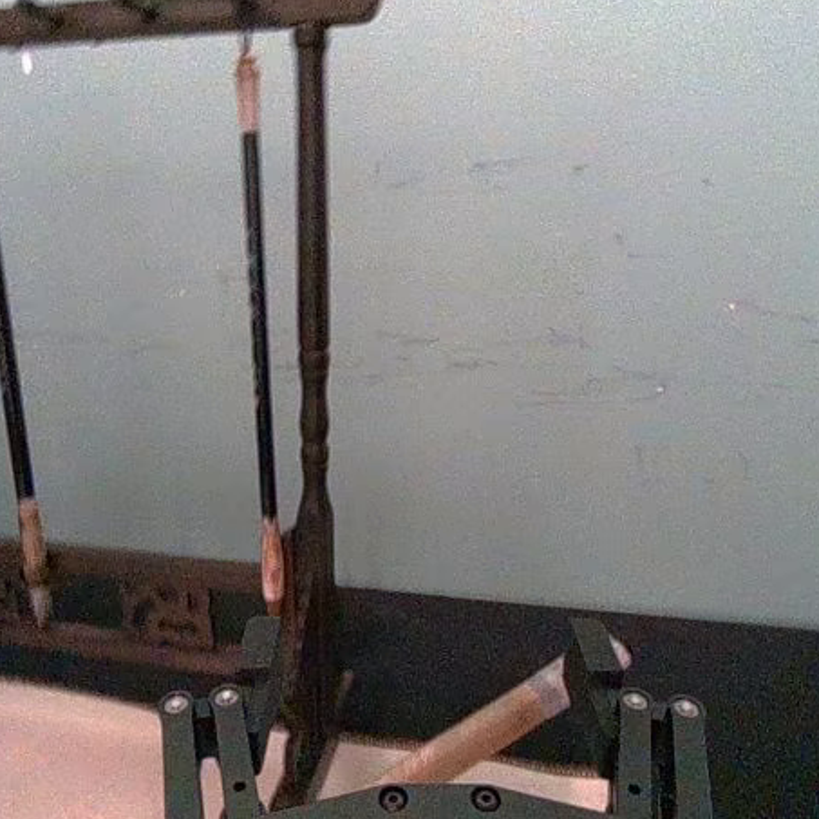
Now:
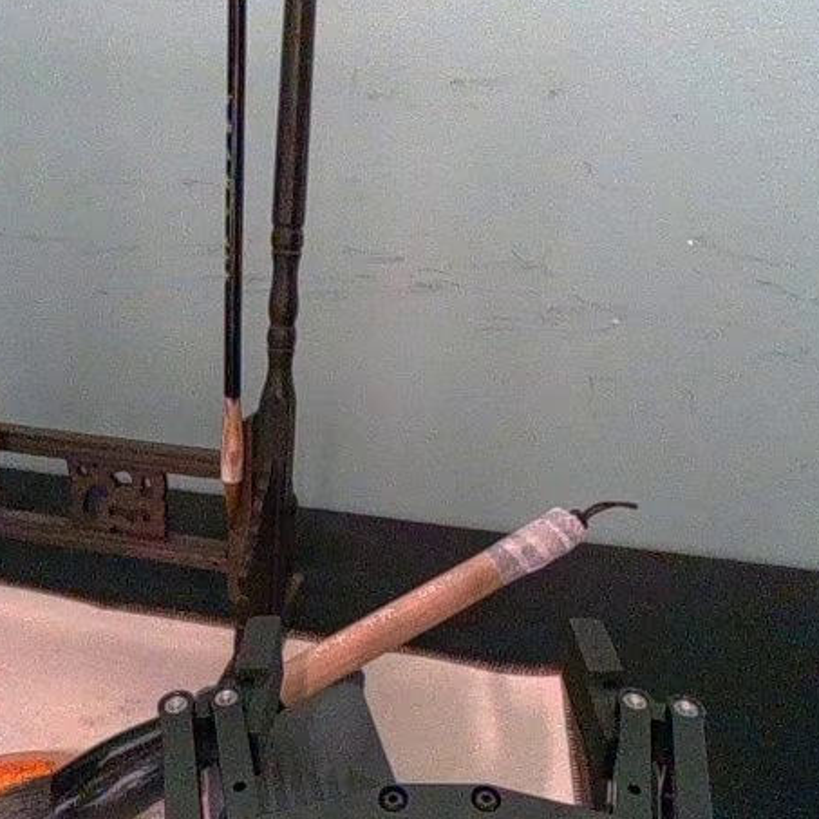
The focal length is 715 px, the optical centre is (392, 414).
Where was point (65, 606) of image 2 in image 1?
[122, 714]
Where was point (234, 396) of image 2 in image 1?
[271, 514]
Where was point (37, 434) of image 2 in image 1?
[86, 555]
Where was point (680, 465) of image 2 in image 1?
[737, 530]
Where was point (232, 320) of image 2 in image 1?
[265, 444]
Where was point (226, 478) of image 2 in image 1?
[269, 594]
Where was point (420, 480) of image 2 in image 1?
[468, 555]
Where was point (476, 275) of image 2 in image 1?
[511, 351]
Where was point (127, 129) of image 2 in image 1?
[161, 232]
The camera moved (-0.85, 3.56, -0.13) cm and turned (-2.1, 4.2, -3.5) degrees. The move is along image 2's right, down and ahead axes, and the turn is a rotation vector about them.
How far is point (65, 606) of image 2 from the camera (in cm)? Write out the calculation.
Match in image 1: (122, 714)
Lens distortion: small
Without the rotation = (122, 714) rotated by (2.1, -4.2, 3.5) degrees = (47, 674)
Disparity in y = 674 − 606 = 68 px
Pixels from centre = 674 − 414 = 260 px
Depth = (focal length × move down − pixels from centre × move ahead) / disparity = (715 × 3.56 − 260 × (-0.13)) / 68 = (2545.4 − (-33.8)) / 68 = 2579.2 / 68 = 37.9 cm
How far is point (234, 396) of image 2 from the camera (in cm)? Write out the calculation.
Match in image 1: (271, 514)
Lens distortion: small
Without the rotation = (271, 514) rotated by (2.1, -4.2, 3.5) degrees = (212, 479)
Disparity in y = 479 − 396 = 83 px
Pixels from centre = 479 − 414 = 65 px
Depth = (focal length × move down − pixels from centre × move ahead) / disparity = (715 × 3.56 − 65 × (-0.13)) / 83 = (2545.4 − (-8.45)) / 83 = 2553.85 / 83 = 30.8 cm
